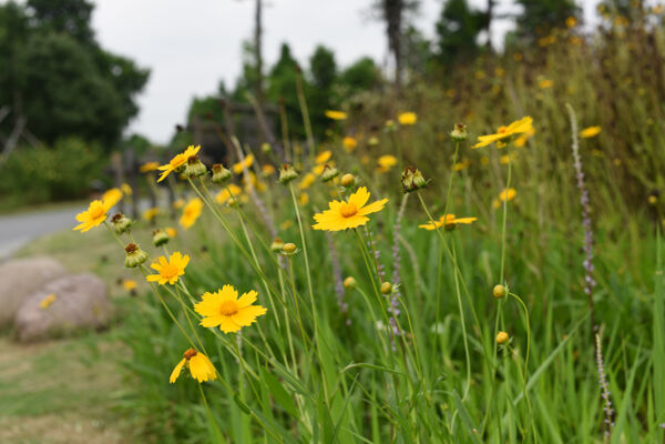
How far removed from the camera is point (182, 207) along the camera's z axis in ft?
9.39

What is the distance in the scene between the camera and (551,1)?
16.1 m

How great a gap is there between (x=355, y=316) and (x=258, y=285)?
0.54 metres

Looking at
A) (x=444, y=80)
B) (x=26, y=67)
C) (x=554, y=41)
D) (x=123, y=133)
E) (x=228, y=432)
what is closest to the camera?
(x=228, y=432)

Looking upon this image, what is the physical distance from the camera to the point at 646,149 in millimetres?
2482

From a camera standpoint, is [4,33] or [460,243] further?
[4,33]

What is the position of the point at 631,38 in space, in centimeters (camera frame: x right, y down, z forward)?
(189, -116, 328)

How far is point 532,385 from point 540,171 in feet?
4.14

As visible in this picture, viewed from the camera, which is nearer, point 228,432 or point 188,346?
point 228,432

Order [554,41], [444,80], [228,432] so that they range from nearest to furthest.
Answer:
[228,432]
[554,41]
[444,80]

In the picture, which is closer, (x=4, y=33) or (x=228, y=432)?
(x=228, y=432)

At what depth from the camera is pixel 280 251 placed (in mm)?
878

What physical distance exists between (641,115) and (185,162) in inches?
100

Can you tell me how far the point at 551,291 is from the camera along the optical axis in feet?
5.39

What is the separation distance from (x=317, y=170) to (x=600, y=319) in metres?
1.04

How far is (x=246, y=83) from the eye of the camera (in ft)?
107

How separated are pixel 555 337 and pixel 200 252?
1.71m

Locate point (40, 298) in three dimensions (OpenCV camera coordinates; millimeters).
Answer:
(-2051, 533, 3645)

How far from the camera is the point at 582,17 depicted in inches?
156

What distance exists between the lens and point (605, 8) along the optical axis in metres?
4.11

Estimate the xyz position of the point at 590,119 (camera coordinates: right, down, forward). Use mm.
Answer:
(1414, -563, 2848)

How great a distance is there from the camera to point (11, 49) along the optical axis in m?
25.4

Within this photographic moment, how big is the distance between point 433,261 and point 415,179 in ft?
4.32
